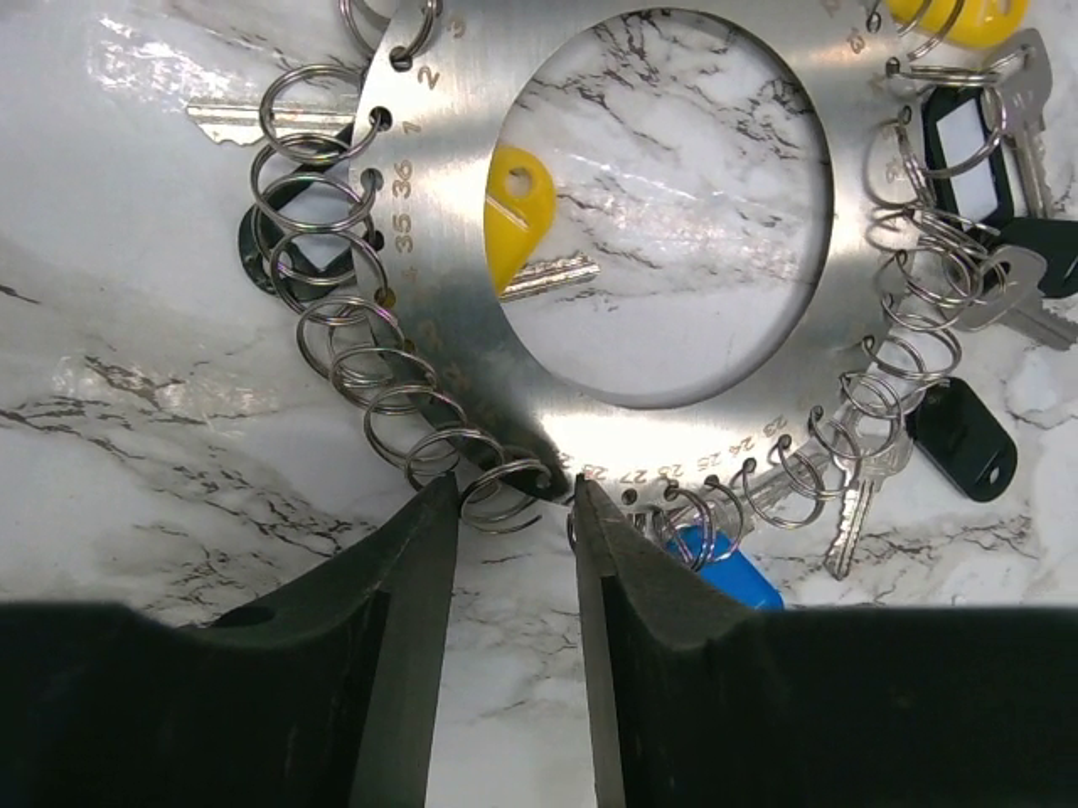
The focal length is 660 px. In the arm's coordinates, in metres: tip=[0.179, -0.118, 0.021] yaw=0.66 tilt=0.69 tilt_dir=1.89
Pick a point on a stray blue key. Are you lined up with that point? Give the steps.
Stray blue key: pixel (731, 576)
Going straight down, the gripper lands at: (509, 485)
Offset right in the image ≈ 0.060 m
Offset up in the image ≈ -0.032 m
Image right, in the arm's axes = (cos(yaw), sin(yaw)) = (cos(0.66), sin(0.66)) = (0.790, 0.613)
Image up, in the arm's axes = (-sin(yaw), cos(yaw)) = (-0.613, 0.790)
Move = offset right × image right + offset up × image up = 0.060 × (0.790, 0.613) + (-0.032) × (-0.613, 0.790) = (0.067, 0.011) m
New position = tip + move = (0.179, -0.118) + (0.067, 0.011) = (0.246, -0.107) m
Distance to move = √(0.067² + 0.011²) = 0.068 m
Lined up (within 0.02 m)? 0.068 ≥ 0.02, so no
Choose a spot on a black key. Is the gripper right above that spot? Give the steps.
Black key: pixel (955, 430)
Going straight down, the gripper lands at: (509, 485)
Offset right in the image ≈ 0.128 m
Offset up in the image ≈ 0.005 m
Image right, in the arm's axes = (cos(yaw), sin(yaw)) = (cos(0.66), sin(0.66)) = (0.790, 0.613)
Image up, in the arm's axes = (-sin(yaw), cos(yaw)) = (-0.613, 0.790)
Move = offset right × image right + offset up × image up = 0.128 × (0.790, 0.613) + 0.005 × (-0.613, 0.790) = (0.098, 0.082) m
New position = tip + move = (0.179, -0.118) + (0.098, 0.082) = (0.277, -0.036) m
Distance to move = √(0.098² + 0.082²) = 0.128 m
Lined up (within 0.02 m)? 0.128 ≥ 0.02, so no
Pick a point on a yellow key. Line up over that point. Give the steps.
Yellow key: pixel (522, 197)
Going straight down, the gripper lands at: (509, 485)
Offset right in the image ≈ 0.004 m
Offset up in the image ≈ 0.065 m
Image right, in the arm's axes = (cos(yaw), sin(yaw)) = (cos(0.66), sin(0.66)) = (0.790, 0.613)
Image up, in the arm's axes = (-sin(yaw), cos(yaw)) = (-0.613, 0.790)
Move = offset right × image right + offset up × image up = 0.004 × (0.790, 0.613) + 0.065 × (-0.613, 0.790) = (-0.037, 0.054) m
New position = tip + move = (0.179, -0.118) + (-0.037, 0.054) = (0.142, -0.064) m
Distance to move = √((-0.037)² + 0.054²) = 0.065 m
Lined up before moving (within 0.02 m)? 0.065 ≥ 0.02, so no
